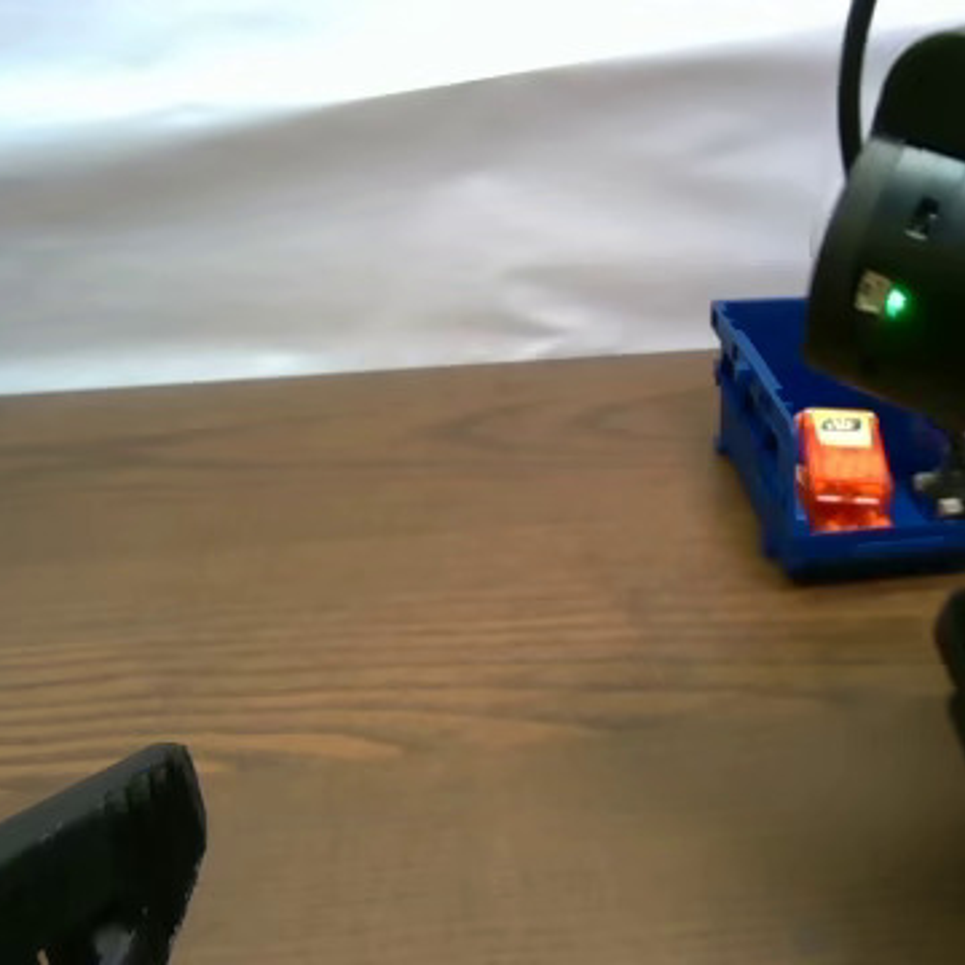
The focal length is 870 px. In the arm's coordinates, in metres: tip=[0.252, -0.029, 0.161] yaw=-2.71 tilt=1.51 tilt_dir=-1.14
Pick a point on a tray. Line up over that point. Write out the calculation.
Tray: at (762, 427)
Spot straight below the gripper: below the picture
Error right in the picture ≈ 0.055 m
Error up in the picture ≈ 0.315 m
Picture right, in the arm's axes = (cos(yaw), sin(yaw)) = (cos(-2.71), sin(-2.71)) = (-0.908, -0.418)
Picture up, in the arm's axes = (-sin(yaw), cos(yaw)) = (0.418, -0.908)
Move = error right × picture right + error up × picture up = 0.055 × (-0.908, -0.418) + 0.315 × (0.418, -0.908) = (0.082, -0.309) m
Target = tip + move = (0.252, -0.029) + (0.082, -0.309) = (0.334, -0.338) m
Length of the move = √(0.082² + (-0.309)²) = 0.320 m
Lined up to begin with (within 0.02 m)? 0.320 ≥ 0.02, so no
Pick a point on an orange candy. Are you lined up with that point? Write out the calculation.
Orange candy: at (843, 462)
Spot straight below the gripper: below the picture
Error right in the picture ≈ 0.092 m
Error up in the picture ≈ 0.299 m
Picture right, in the arm's axes = (cos(yaw), sin(yaw)) = (cos(-2.71), sin(-2.71)) = (-0.908, -0.418)
Picture up, in the arm's axes = (-sin(yaw), cos(yaw)) = (0.418, -0.908)
Move = error right × picture right + error up × picture up = 0.092 × (-0.908, -0.418) + 0.299 × (0.418, -0.908) = (0.041, -0.310) m
Target = tip + move = (0.252, -0.029) + (0.041, -0.310) = (0.293, -0.339) m
Length of the move = √(0.041² + (-0.310)²) = 0.313 m
Lined up (within 0.02 m)? 0.313 ≥ 0.02, so no
